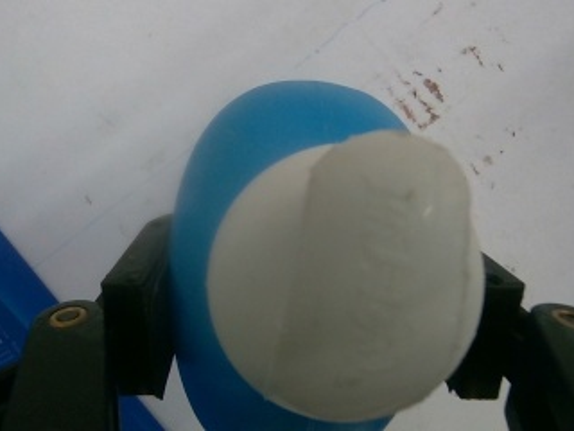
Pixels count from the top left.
Operator: How far are the point at (313,29) and the point at (126,148) from each other (centimetres)? Digits only.
Robot: 13
Operator: Give me the depth of the point at (474,61). (Unit: centimetres) Digits only.
Robot: 25
Operator: Quick one: the point at (313,29) or the point at (495,349), which is farther out from the camera?
Robot: point at (313,29)
Operator: What is the true 3D distance from the point at (495,349) to the point at (551,36) (centimetres)? Digits only.
Robot: 25
